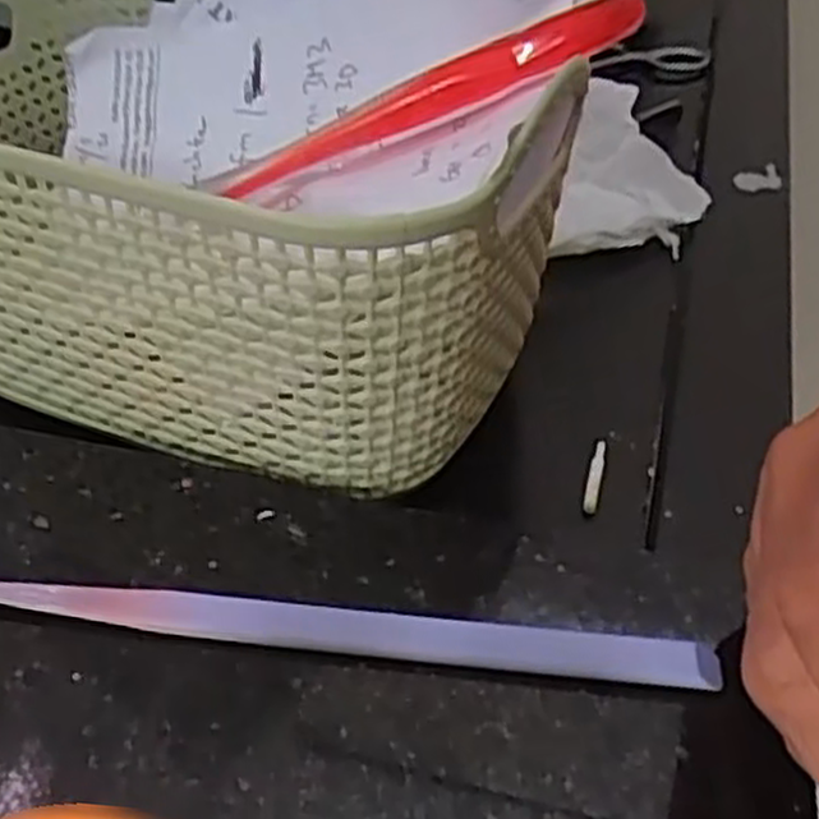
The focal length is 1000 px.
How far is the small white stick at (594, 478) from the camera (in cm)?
25.3
